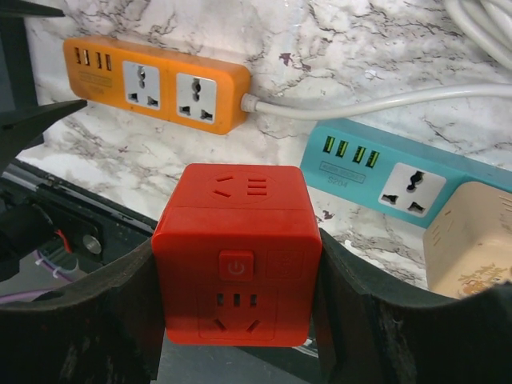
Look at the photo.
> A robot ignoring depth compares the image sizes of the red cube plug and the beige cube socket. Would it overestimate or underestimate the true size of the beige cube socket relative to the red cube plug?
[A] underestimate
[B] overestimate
A
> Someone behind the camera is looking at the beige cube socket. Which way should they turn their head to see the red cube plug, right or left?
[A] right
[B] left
B
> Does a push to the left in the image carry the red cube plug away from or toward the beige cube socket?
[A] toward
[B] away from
B
